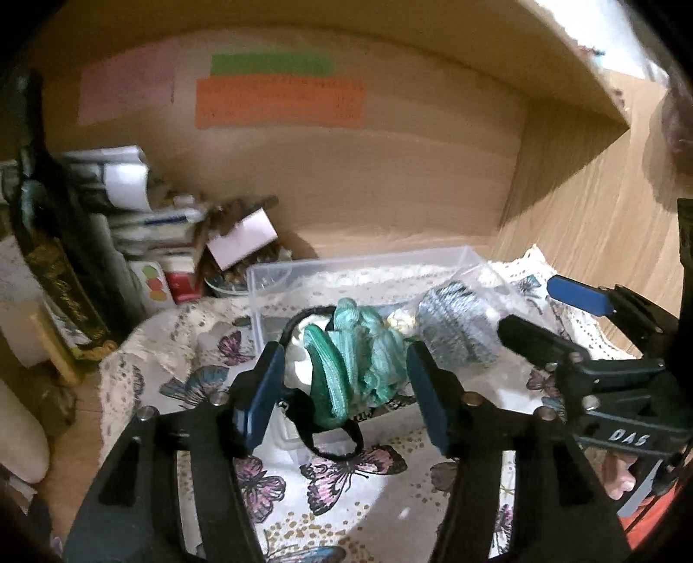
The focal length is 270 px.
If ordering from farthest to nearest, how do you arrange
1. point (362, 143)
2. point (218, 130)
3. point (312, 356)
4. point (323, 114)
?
point (362, 143) > point (323, 114) > point (218, 130) > point (312, 356)

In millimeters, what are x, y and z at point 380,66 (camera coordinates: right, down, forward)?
(42, -266, 250)

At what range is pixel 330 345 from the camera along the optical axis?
13.4 centimetres

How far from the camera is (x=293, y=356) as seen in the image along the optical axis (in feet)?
0.59

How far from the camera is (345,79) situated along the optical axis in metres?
0.25

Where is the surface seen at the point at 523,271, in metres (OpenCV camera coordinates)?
(0.308, -0.014, 0.390)

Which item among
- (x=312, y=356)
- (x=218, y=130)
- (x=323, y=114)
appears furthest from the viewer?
(x=323, y=114)

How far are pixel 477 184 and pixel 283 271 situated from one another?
361mm

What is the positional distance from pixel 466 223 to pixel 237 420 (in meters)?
0.47

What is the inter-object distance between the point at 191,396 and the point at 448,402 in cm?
20.7

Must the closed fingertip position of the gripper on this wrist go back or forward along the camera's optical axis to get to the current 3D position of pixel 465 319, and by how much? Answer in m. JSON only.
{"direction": "forward", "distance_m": 0.047}

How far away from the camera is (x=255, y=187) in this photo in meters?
0.30

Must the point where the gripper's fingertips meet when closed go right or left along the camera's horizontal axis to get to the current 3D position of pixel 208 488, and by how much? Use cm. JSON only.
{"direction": "left", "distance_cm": 3.1}

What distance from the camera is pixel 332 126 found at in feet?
0.94

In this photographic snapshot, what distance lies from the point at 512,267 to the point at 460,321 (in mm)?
302

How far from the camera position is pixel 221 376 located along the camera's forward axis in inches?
8.18

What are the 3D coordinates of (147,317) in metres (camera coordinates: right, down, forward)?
(-0.209, 0.040, 0.220)

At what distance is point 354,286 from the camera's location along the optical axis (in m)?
0.30

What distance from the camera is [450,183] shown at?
0.38 m

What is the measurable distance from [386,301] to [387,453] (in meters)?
0.18

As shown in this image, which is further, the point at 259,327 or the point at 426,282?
the point at 426,282

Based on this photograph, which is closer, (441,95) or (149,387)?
(149,387)

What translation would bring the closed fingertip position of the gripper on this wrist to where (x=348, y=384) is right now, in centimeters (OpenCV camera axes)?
(0.1, 2.0, 0.2)

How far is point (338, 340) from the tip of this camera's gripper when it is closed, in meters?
0.01

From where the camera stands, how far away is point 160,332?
18.0 cm

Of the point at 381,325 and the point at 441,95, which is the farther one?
the point at 441,95

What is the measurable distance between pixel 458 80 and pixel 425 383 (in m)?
0.40
